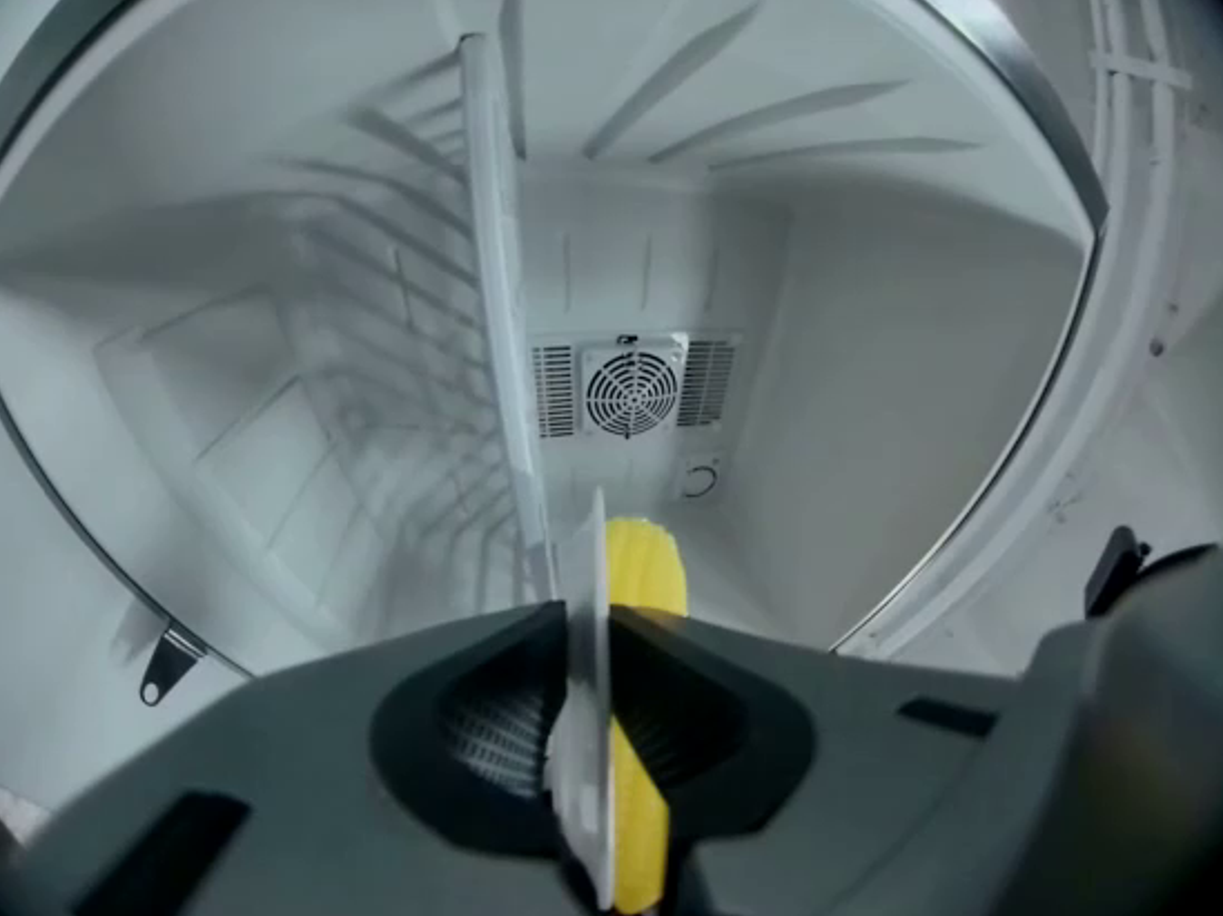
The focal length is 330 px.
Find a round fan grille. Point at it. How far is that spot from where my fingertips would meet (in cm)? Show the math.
Where the fingertips would meet: pixel (618, 595), depth ≈ 11.0 cm
Round fan grille: pixel (633, 388), depth ≈ 27.9 cm
Forward = object depth - fingertip depth = 27.9 - 11.0 = 16.9 cm
Right of the fingertips ≈ 2.4 cm
Down from the fingertips ≈ -9.8 cm
Straight-line distance = √(forward² + right² + down²) = √(16.9² + 2.4² + (-9.8)²) = 19.7 cm
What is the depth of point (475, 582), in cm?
32.1
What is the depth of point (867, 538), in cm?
19.9
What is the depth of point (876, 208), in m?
0.144
